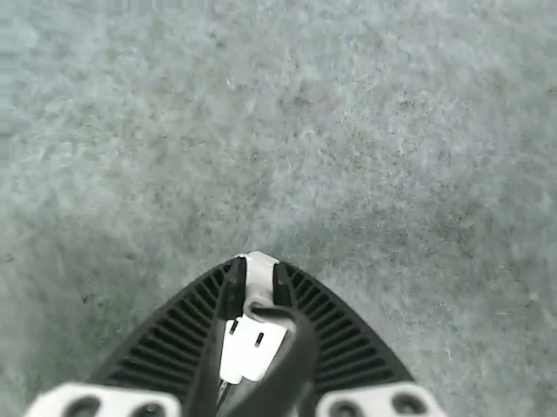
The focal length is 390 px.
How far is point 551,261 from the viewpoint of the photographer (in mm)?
191

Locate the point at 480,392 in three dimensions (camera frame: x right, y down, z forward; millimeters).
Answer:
(97, 89, 186)

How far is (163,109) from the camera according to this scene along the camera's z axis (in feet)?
0.75

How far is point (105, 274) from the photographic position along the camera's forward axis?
0.699 ft

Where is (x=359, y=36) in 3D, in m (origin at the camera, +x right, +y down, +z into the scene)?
(0.047, -0.092, 0.217)

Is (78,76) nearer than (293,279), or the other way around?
(293,279)

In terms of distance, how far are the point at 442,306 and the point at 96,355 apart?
17.8cm

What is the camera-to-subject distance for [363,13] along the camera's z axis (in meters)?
0.22

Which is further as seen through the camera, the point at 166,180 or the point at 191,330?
the point at 166,180

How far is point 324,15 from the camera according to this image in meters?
0.22

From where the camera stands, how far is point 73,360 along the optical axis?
0.680ft

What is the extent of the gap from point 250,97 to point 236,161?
38mm

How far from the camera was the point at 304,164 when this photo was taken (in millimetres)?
210

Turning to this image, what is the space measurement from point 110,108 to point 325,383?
0.20m

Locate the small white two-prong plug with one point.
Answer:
[248,334]

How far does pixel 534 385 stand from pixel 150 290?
19.3 cm

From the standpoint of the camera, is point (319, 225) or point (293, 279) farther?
point (319, 225)

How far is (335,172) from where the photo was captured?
20.7 centimetres
